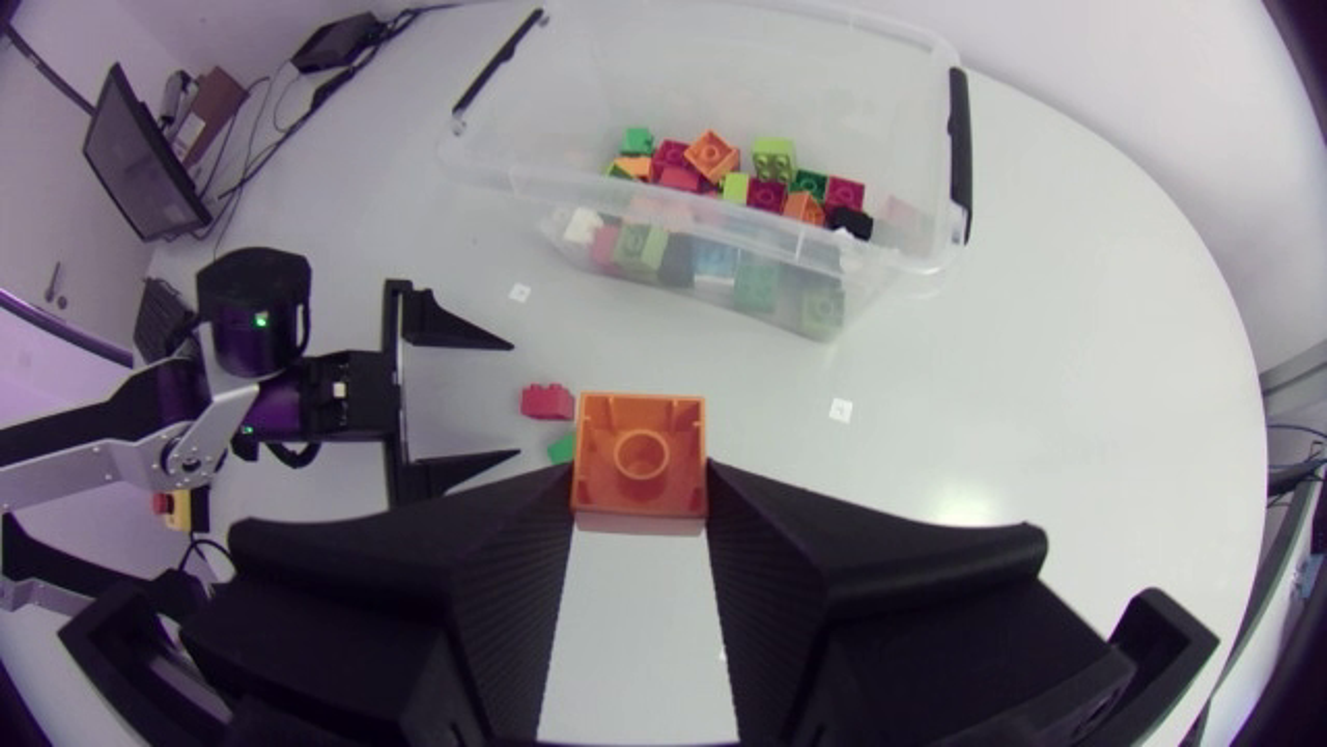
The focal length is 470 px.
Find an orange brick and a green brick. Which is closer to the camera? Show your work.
Orange brick: at (637, 474), depth ~ 10.0 cm
Green brick: at (772, 148), depth ~ 33.6 cm
Comparison: 10.0 < 33.6
Closer to the camera: orange brick
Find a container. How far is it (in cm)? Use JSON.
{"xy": [822, 75], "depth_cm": 26.9}
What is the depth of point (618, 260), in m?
0.34
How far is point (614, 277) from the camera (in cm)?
38.5
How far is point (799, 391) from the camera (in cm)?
33.2
